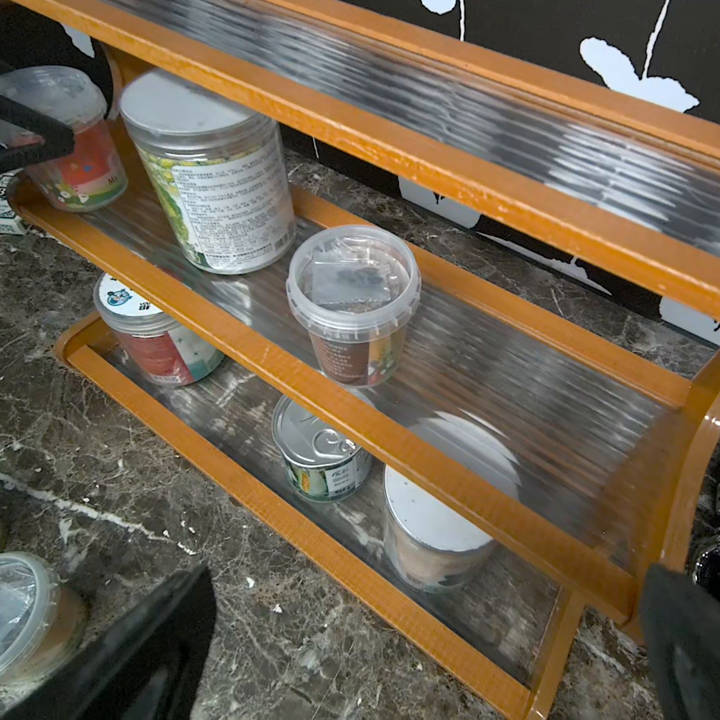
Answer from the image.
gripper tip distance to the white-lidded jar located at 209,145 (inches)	9.4
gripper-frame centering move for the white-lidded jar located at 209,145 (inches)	left: 4.6 and up: 2.6
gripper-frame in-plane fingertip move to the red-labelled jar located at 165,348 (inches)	left: 8.6 and down: 3.5
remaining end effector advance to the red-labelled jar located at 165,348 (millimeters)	265
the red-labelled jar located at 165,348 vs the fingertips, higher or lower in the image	higher
